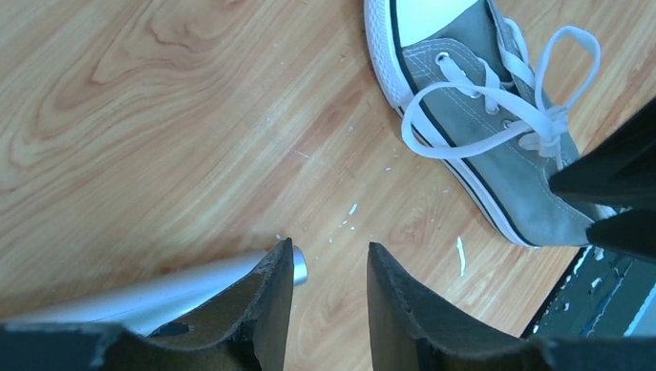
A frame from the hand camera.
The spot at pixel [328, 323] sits 0.29 m from the camera.
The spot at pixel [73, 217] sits 0.22 m from the camera.
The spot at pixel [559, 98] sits 0.35 m from the camera.
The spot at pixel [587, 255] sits 0.39 m from the camera.
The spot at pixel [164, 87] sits 0.23 m from the camera.
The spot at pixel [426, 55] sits 0.25 m from the camera.
